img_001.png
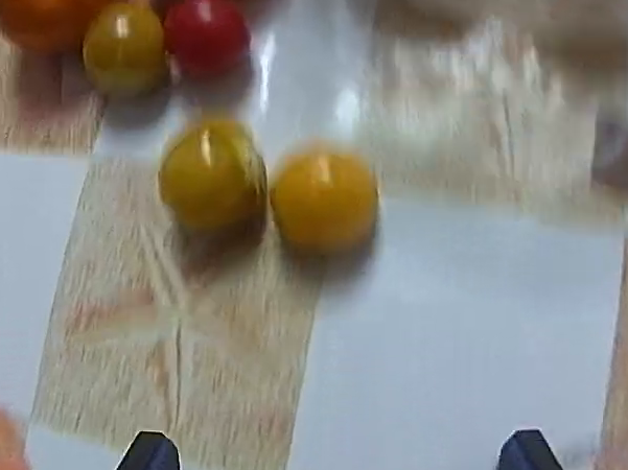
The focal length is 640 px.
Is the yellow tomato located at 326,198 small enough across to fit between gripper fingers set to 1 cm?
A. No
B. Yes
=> A
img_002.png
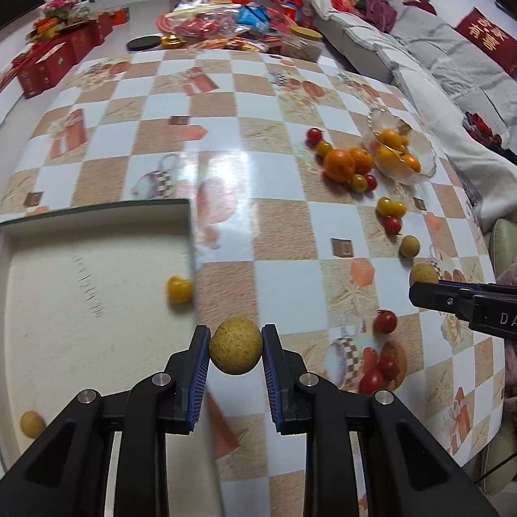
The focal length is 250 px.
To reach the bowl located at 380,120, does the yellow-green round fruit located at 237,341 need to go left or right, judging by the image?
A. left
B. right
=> B
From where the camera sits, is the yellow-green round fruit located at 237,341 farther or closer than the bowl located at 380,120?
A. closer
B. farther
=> A
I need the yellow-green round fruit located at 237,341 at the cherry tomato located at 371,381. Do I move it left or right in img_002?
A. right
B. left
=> A
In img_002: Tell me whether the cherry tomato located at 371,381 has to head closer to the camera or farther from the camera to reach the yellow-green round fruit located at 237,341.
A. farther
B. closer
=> B
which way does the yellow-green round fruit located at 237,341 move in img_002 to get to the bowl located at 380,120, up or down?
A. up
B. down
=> A
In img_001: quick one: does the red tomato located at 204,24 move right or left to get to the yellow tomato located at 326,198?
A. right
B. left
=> A
